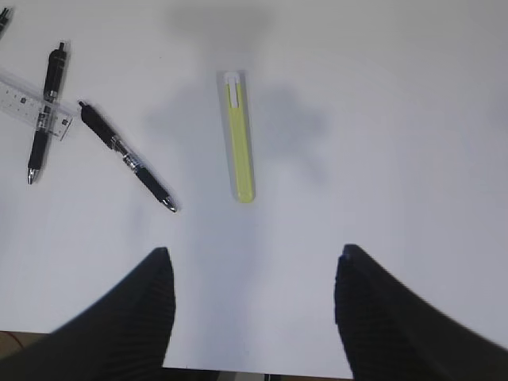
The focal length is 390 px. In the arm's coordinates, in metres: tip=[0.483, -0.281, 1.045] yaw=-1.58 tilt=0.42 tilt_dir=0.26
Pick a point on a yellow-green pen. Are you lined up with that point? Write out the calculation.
Yellow-green pen: pixel (236, 114)
Spot straight below the gripper: (277, 194)
Offset right in the picture ~ -0.039 m
Offset up in the picture ~ 0.078 m
Picture right, in the arm's axes = (cos(yaw), sin(yaw)) = (cos(-1.58), sin(-1.58)) = (-0.009, -1.000)
Picture up, in the arm's axes = (-sin(yaw), cos(yaw)) = (1.000, -0.009)
Move = offset right * picture right + offset up * picture up = -0.039 * (-0.009, -1.000) + 0.078 * (1.000, -0.009) = (0.078, 0.038) m
Target = tip + move = (0.483, -0.281) + (0.078, 0.038) = (0.561, -0.243) m
Distance to move = sqrt(0.078**2 + 0.038**2) = 0.087 m
Lined up (within 0.02 m)? 0.087 >= 0.02, so no
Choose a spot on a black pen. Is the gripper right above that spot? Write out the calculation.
Black pen: pixel (90, 117)
Spot straight below the gripper: (277, 194)
Offset right in the picture ~ -0.185 m
Offset up in the picture ~ 0.077 m
Picture right, in the arm's axes = (cos(yaw), sin(yaw)) = (cos(-1.58), sin(-1.58)) = (-0.009, -1.000)
Picture up, in the arm's axes = (-sin(yaw), cos(yaw)) = (1.000, -0.009)
Move = offset right * picture right + offset up * picture up = -0.185 * (-0.009, -1.000) + 0.077 * (1.000, -0.009) = (0.079, 0.184) m
Target = tip + move = (0.483, -0.281) + (0.079, 0.184) = (0.562, -0.097) m
Distance to move = sqrt(0.079**2 + 0.184**2) = 0.200 m
Lined up (within 0.02 m)? 0.200 >= 0.02, so no
